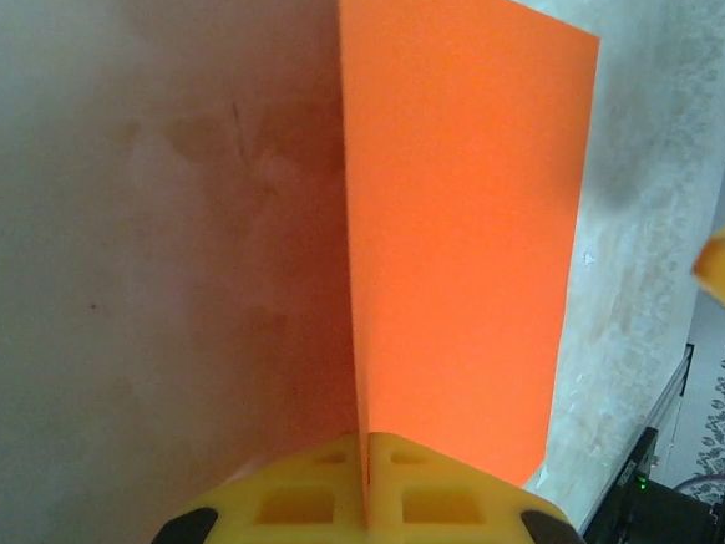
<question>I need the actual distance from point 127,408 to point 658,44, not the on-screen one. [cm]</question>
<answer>29.5</answer>
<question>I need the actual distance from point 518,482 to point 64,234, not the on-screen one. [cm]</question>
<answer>22.2</answer>
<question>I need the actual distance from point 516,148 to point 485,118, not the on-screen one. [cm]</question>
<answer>2.3</answer>
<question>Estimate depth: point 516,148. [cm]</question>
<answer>15.9</answer>
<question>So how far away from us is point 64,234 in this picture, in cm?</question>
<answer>6.6</answer>
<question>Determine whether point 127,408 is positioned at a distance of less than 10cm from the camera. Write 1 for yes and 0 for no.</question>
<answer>1</answer>
